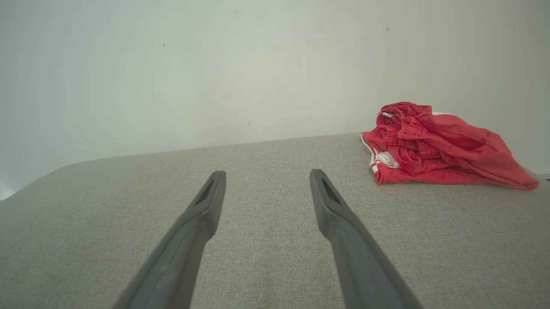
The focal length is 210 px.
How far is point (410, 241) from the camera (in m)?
0.217
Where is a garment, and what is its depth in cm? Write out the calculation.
Location: (434, 146)
Edge pixels: (448, 183), (450, 114)
Apparent size = √((450 - 448)² + (183 - 114)²) = 69 px
True size ≈ 9.4 cm
Depth = focal length × true size / apparent size = 210 × 9.4 / 69 = 28.6 cm
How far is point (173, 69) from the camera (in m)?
0.588
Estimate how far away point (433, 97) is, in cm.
56.7
